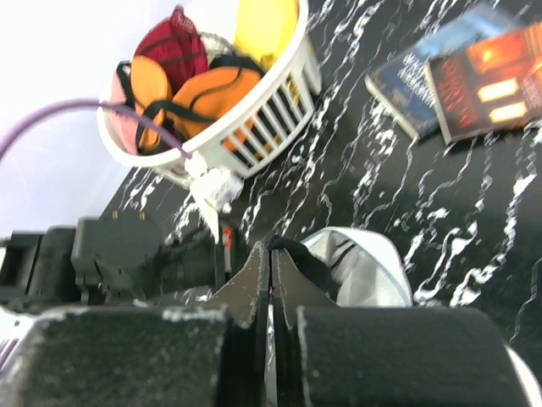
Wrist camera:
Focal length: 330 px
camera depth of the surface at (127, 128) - 55.3 centimeters.
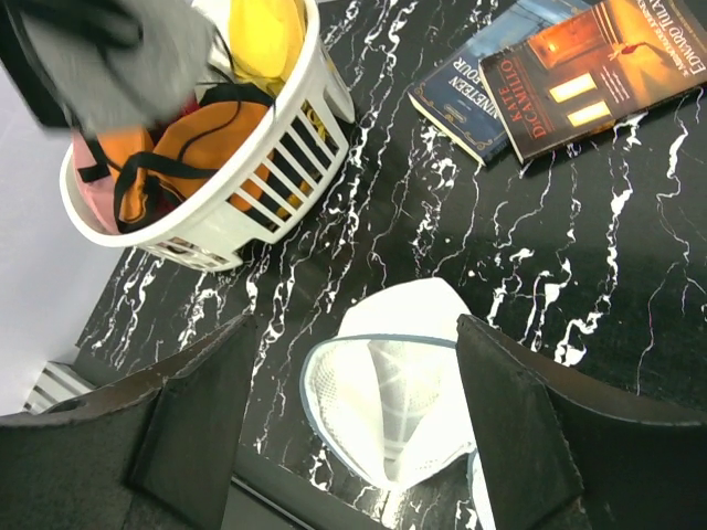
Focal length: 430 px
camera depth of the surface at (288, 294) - 54.7 centimeters.
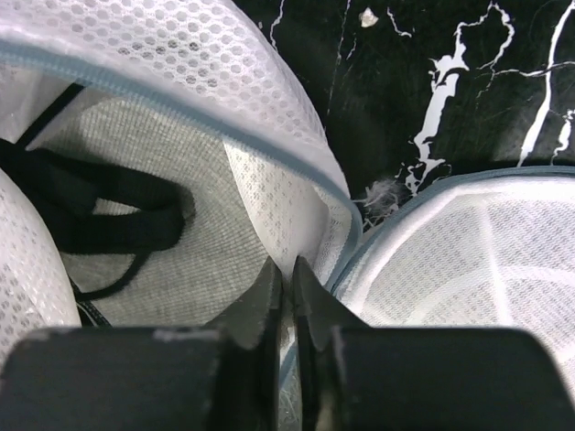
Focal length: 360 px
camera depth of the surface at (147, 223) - 16.2 centimeters.
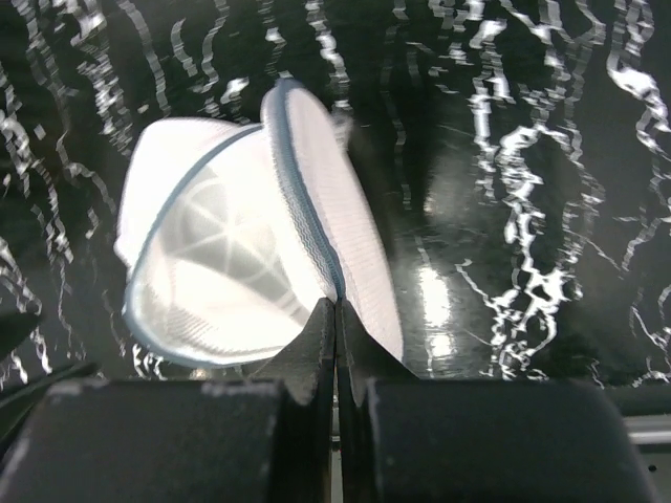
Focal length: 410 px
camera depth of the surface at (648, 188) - 28.9 centimeters.
